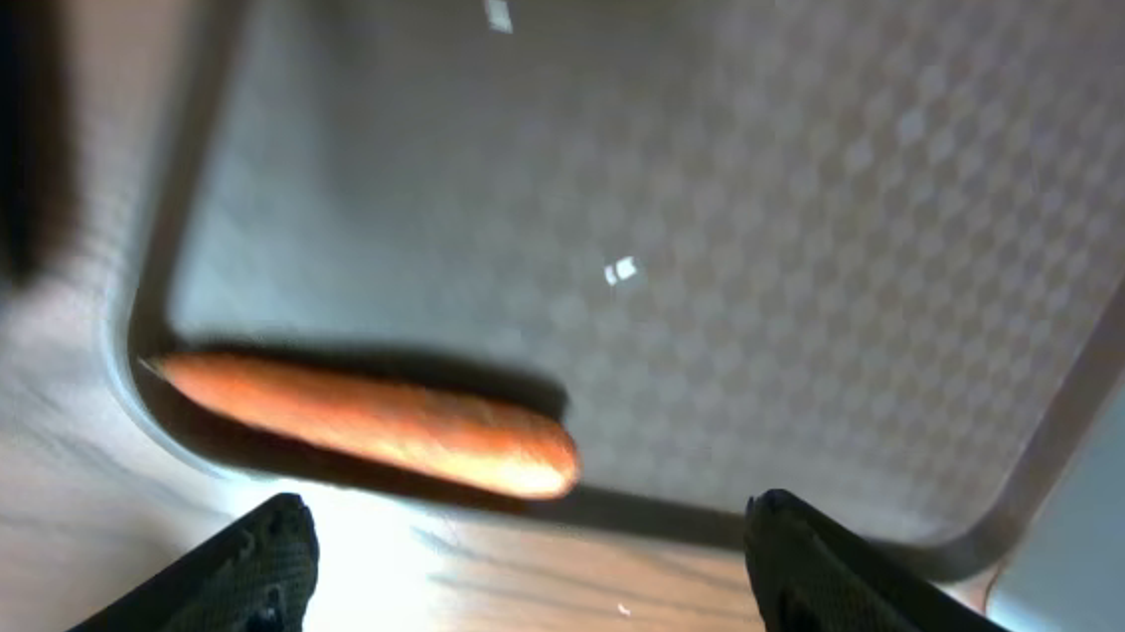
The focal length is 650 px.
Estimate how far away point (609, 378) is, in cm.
23.9
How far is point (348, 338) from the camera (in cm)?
20.8
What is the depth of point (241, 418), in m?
0.192
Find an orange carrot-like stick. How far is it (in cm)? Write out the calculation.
Pixel: (474, 442)
Edges: (158, 362), (577, 466)
Size in pixels = √((577 - 158)² + (466 - 362)²) = 432 px
True size ≈ 13.4 cm
Distance = focal length · true size / size in pixels = 650 · 13.4 / 432 = 20.2 cm
